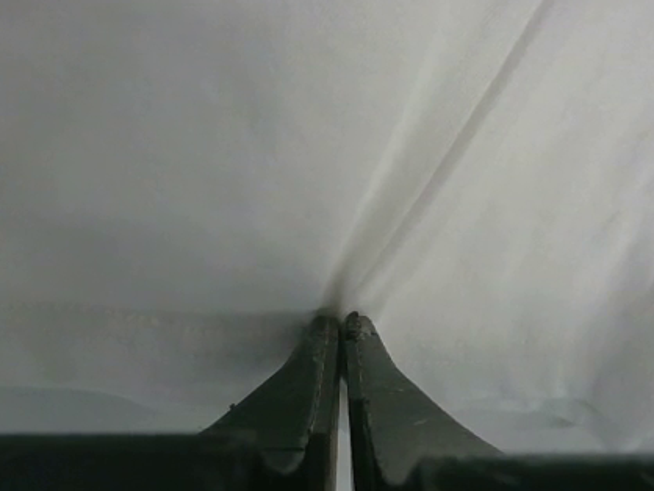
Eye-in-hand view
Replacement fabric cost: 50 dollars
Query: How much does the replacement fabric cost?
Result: The replacement fabric costs 50 dollars.
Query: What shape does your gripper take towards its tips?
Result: It tapers to narrow points.
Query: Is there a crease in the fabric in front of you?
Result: Yes, there is a crease in the fabric.
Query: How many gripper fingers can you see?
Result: You can see two gripper fingers.
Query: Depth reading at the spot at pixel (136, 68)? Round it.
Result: 4 inches
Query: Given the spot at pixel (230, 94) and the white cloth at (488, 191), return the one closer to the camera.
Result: the spot at pixel (230, 94)
